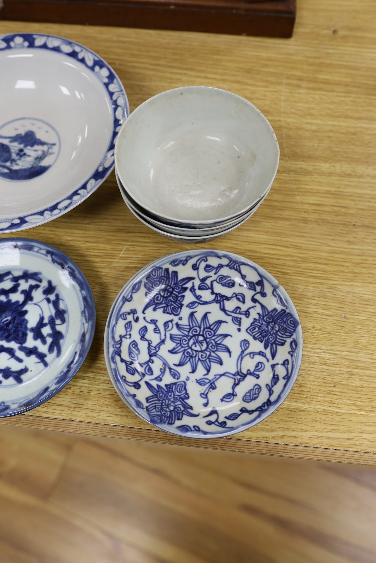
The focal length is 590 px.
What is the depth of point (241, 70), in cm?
59.4
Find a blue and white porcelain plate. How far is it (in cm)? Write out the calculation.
Position in the image: (202, 343)
Edge pixels: (104, 339), (302, 348)
Size in the image = sqrt((302 - 104)^2 + (348 - 339)^2) = 198 px
Real size ≈ 16.5 cm
Depth = focal length * real size / size in the image = 590 * 16.5 / 198 = 49.2 cm
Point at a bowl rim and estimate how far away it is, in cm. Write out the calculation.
Position in the image: (186, 89)
Edge pixels: (115, 142), (277, 167)
Size in the image = sqrt((277 - 115)^2 + (167 - 142)^2) = 164 px
Real size ≈ 13.6 cm
Depth = focal length * real size / size in the image = 590 * 13.6 / 164 = 48.9 cm
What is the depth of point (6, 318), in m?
0.502
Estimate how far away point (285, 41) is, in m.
0.608
